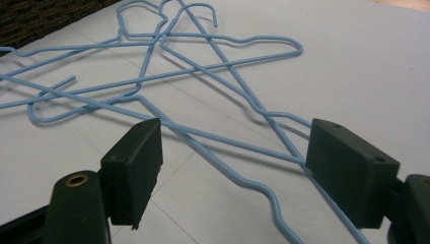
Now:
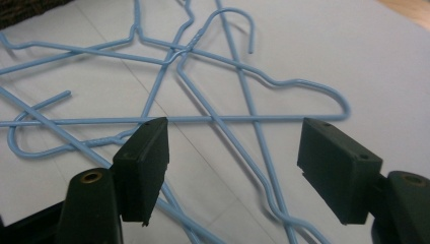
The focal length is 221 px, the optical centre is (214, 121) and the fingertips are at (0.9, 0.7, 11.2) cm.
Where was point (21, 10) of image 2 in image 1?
[26, 34]
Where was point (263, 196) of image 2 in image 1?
[248, 111]
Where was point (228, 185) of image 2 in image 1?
[218, 109]
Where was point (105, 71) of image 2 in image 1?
[102, 60]
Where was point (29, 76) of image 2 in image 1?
[38, 76]
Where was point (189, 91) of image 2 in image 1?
[172, 60]
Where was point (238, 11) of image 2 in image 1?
[199, 4]
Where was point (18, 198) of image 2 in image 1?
[42, 153]
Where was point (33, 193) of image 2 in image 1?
[55, 147]
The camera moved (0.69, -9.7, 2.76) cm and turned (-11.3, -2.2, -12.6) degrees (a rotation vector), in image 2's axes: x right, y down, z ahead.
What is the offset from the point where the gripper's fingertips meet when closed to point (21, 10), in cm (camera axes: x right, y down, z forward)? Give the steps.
Same point in image 1: (26, 34)
Lens distortion: small
Corrected for the turn = (26, 34) rotated by (11.3, 2.2, 12.6) degrees = (48, -61)
Shift in y = -61 - 10 = -71 px
Pixels from centre = -61 - 121 = -182 px
Depth = (focal length × move down - pixels from centre × move ahead) / shift = (221 × (-9.7) - (-182) × 2.76) / (-71) = (-2143.7 - (-502.32)) / (-71) = -1641.38 / (-71) = 23.1 cm
Right of the camera = (x - centre x) × depth / focal length = (21 - 214) × 23.1 / 221 = -20.2 cm
Down from the camera = (y - centre y) × depth / focal length = (10 - 121) × 23.1 / 221 = -11.6 cm
Offset = (right, down, depth) - fingertips = (-20.2, -11.6, 23.1) - (0.9, 0.7, 11.2) = (-21.1, -12.3, 11.9) cm
Would the fingertips close on that exact spot? no
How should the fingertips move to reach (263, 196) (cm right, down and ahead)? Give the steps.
Same point in image 1: (248, 111)
Lens distortion: small
Corrected for the turn = (248, 111) rotated by (11.3, 2.2, 12.6) degrees = (264, 75)
Shift in y = 75 - 196 = -121 px
Pixels from centre = 75 - 121 = -46 px
Depth = (focal length × move down - pixels from centre × move ahead) / shift = (221 × (-9.7) - (-46) × 2.76) / (-121) = (-2143.7 - (-126.96)) / (-121) = -2016.74 / (-121) = 16.7 cm
Right of the camera = (x - centre x) × depth / focal length = (263 - 214) × 16.7 / 221 = 3.7 cm
Down from the camera = (y - centre y) × depth / focal length = (196 - 121) × 16.7 / 221 = 5.7 cm
Offset = (right, down, depth) - fingertips = (3.7, 5.7, 16.7) - (0.9, 0.7, 11.2) = (2.8, 5.0, 5.5) cm
Would the fingertips close on that exact spot? no
